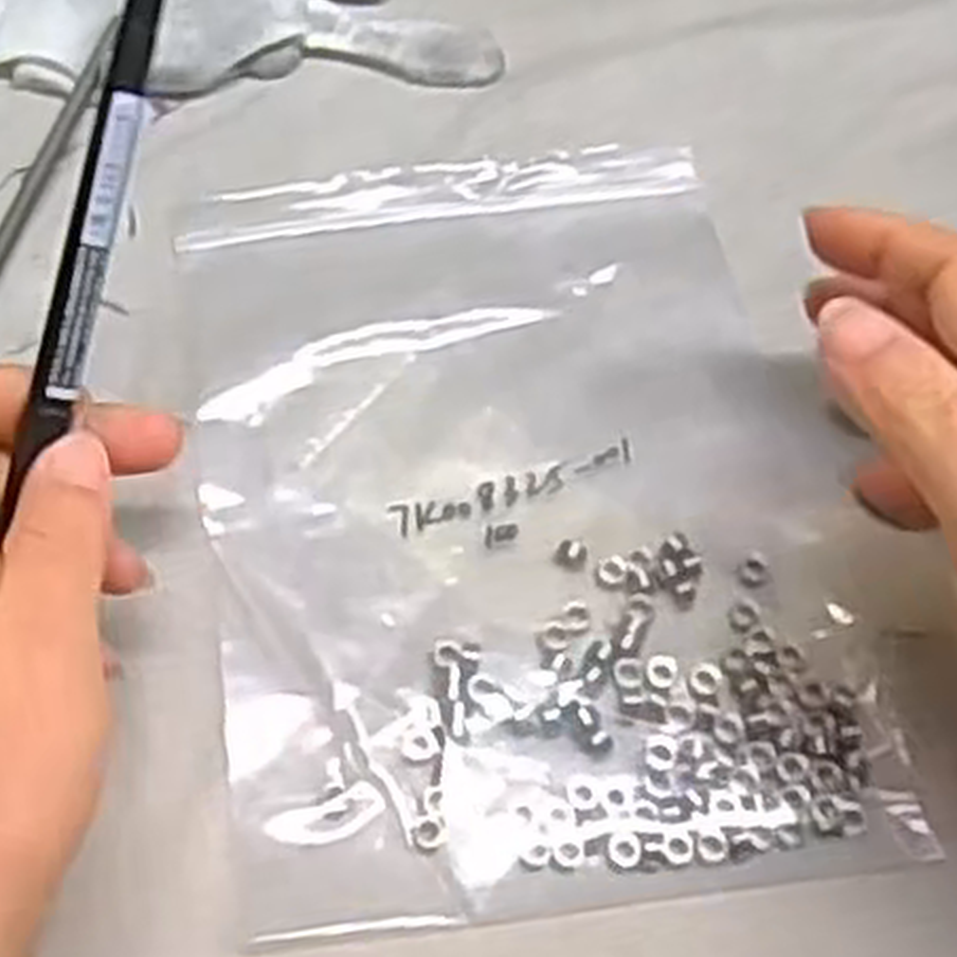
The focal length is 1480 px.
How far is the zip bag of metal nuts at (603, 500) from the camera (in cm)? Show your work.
Opposite edges: (506, 157), (598, 910)
Physical size ≈ 19.0 cm
Size in pixels = √((598 − 506)² + (910 − 157)²) = 759 px
Distance from the camera = focal length × physical size / size in pixels = 1480 × 19.0 / 759 = 37.0 cm
